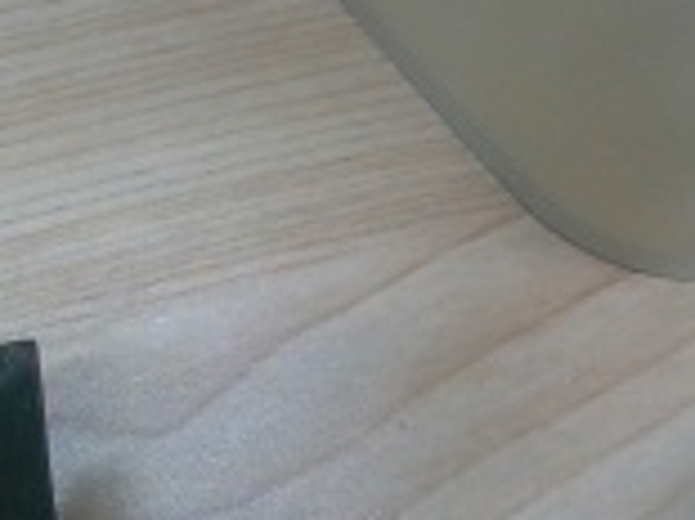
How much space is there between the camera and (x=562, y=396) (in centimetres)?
11.3

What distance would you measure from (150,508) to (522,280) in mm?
52

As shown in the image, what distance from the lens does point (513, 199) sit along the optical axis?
12.7cm

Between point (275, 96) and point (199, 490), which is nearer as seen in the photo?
point (199, 490)

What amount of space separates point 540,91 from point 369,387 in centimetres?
4.2

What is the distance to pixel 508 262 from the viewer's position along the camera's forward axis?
12.2cm

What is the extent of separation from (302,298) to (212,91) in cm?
3.4

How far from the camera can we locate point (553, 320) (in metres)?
0.117

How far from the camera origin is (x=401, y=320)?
118 mm

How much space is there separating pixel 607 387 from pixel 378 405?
0.027 m

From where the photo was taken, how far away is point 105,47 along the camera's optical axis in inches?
5.47

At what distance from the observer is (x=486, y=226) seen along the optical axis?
12.4cm

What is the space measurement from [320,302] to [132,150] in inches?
1.32

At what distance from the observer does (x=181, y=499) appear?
0.107 metres

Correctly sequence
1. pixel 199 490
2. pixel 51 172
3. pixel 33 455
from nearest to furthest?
1. pixel 33 455
2. pixel 199 490
3. pixel 51 172

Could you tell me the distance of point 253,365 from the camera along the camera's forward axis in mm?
115

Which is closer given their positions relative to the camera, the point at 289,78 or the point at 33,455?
the point at 33,455

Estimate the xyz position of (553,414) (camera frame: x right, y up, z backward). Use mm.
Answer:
(24, -18, -112)

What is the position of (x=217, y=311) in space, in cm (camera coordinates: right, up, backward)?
(-1.6, -0.6, -11.8)

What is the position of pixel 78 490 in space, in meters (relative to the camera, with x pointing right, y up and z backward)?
(-0.030, -0.026, -0.108)

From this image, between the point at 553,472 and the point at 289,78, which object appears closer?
the point at 553,472

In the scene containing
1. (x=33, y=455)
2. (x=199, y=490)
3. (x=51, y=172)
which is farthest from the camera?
(x=51, y=172)
